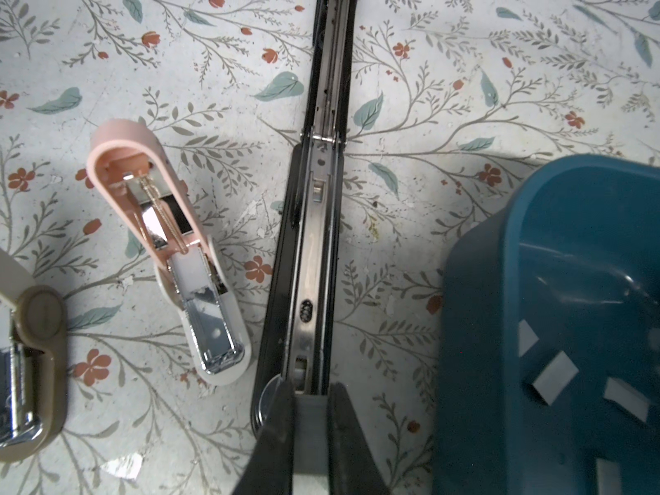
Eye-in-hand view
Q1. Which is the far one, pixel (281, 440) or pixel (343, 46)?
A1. pixel (343, 46)

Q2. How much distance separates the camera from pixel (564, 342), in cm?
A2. 17.0 cm

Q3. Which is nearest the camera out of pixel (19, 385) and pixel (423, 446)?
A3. pixel (19, 385)

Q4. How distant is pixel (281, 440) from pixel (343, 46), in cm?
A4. 18.5 cm

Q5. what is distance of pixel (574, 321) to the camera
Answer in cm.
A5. 17.4 cm

